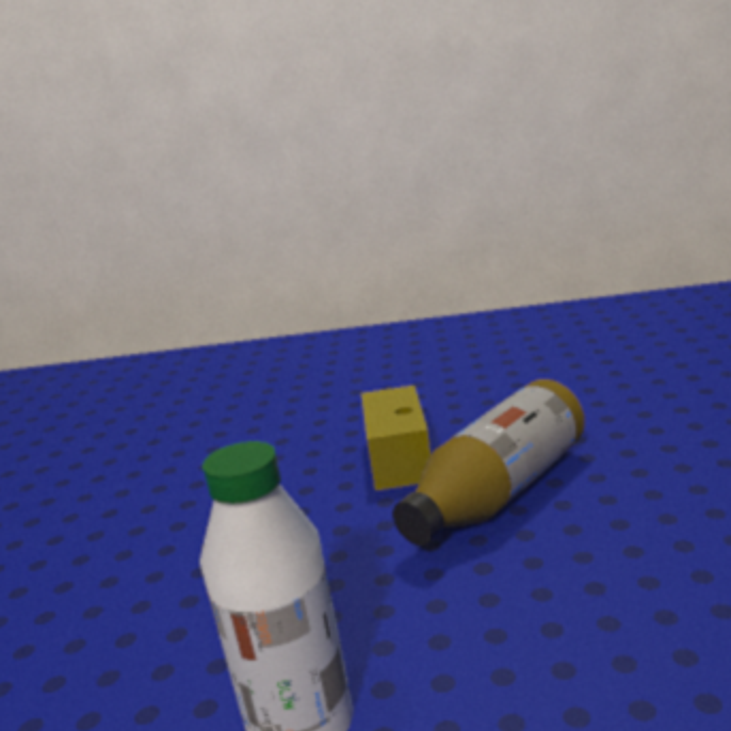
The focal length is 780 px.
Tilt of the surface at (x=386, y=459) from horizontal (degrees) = 90
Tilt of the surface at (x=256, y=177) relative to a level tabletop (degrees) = 90
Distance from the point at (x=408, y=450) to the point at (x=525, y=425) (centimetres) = 8.9
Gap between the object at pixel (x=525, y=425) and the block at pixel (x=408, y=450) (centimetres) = 2.3
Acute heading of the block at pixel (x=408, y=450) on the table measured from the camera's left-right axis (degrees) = 87
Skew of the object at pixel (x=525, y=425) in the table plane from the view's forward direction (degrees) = 45
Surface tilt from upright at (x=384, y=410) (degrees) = 89
